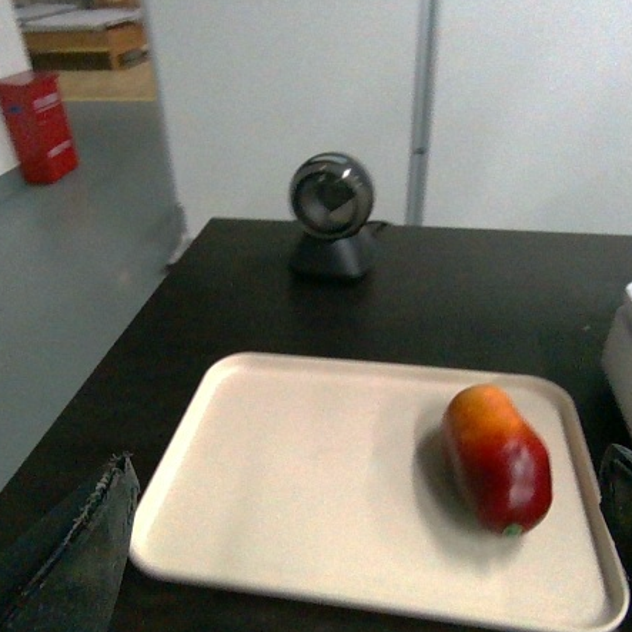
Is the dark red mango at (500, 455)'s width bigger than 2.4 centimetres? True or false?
True

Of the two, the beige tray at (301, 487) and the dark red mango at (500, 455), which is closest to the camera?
Weighing the beige tray at (301, 487) against the dark red mango at (500, 455) for camera distance, the nearer is the dark red mango.

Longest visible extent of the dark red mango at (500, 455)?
The length of the dark red mango at (500, 455) is about 106 millimetres.

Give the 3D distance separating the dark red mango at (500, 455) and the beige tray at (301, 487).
The vector from the dark red mango at (500, 455) to the beige tray at (301, 487) has a length of 140 millimetres.

